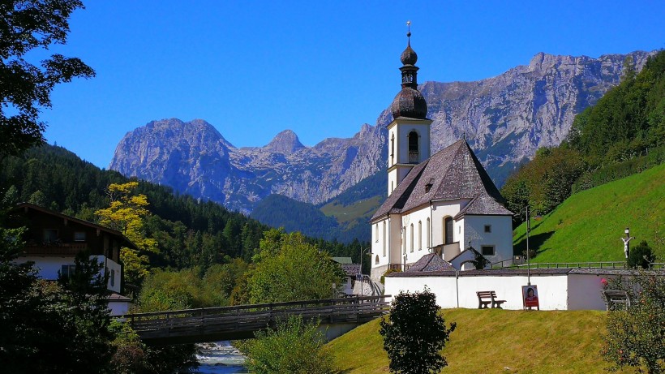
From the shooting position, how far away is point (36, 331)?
20219 millimetres

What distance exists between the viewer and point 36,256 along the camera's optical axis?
147ft

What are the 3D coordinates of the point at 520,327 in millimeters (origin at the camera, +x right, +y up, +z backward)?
(7563, -5652, -31844)

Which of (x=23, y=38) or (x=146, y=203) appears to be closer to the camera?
(x=23, y=38)

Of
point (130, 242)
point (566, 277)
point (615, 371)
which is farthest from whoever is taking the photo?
point (130, 242)

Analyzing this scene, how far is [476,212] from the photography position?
58.3m

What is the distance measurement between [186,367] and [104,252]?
16701 millimetres

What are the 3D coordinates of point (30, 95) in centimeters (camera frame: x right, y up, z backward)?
(-699, 212, -1828)

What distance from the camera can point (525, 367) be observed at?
90.3ft

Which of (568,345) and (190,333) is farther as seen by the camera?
(190,333)

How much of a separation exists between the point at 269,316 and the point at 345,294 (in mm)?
25039

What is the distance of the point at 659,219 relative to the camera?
5769 cm

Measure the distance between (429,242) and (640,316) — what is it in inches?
1712

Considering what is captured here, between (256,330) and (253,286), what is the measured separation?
2534cm

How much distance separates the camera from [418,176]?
250 feet

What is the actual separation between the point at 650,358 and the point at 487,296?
17.2 m

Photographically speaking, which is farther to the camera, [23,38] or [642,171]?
[642,171]

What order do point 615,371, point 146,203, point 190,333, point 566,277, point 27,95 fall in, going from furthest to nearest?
point 146,203
point 190,333
point 566,277
point 615,371
point 27,95

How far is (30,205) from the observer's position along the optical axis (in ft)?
148

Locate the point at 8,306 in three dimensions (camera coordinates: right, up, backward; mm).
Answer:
(-7961, -2929, -19422)

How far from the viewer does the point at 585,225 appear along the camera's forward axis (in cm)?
6762

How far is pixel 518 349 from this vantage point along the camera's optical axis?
2961 cm

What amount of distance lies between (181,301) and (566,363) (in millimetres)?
47217
